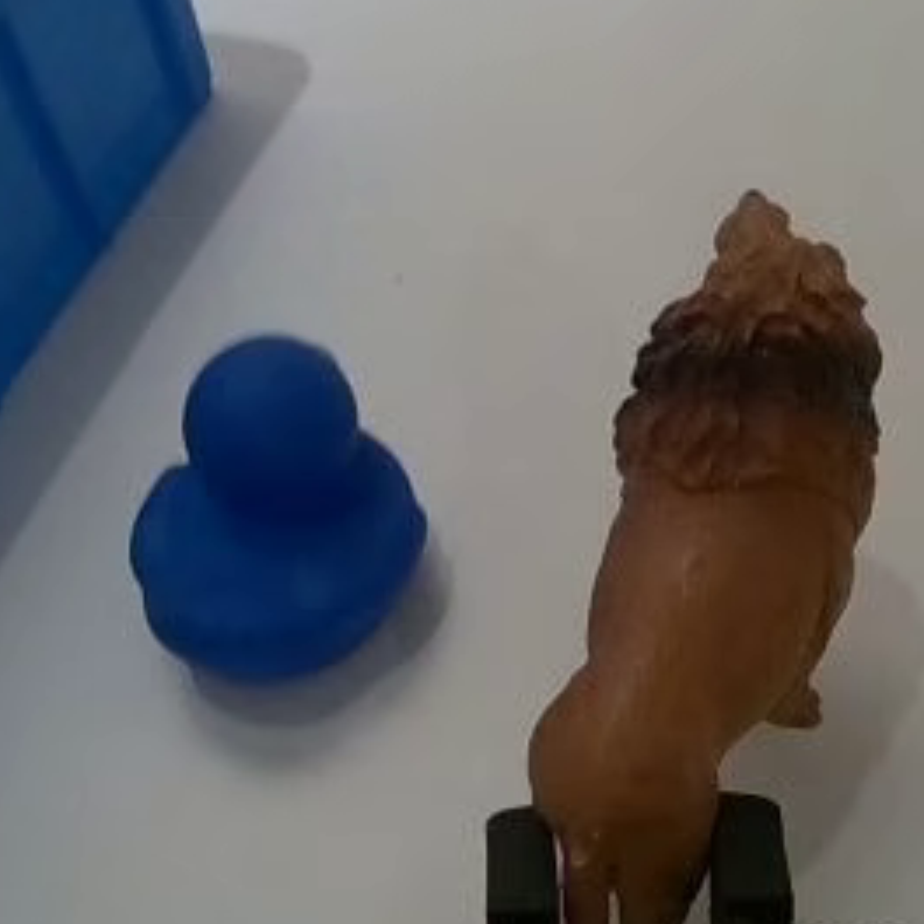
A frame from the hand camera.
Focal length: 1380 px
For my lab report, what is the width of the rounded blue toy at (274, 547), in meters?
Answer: Roughly 0.042m.
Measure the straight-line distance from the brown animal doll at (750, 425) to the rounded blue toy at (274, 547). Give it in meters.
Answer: 0.081m or so.
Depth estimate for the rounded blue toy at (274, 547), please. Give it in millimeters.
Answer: It's about 210mm away.
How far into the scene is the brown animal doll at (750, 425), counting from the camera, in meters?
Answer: 0.168m, roughly.
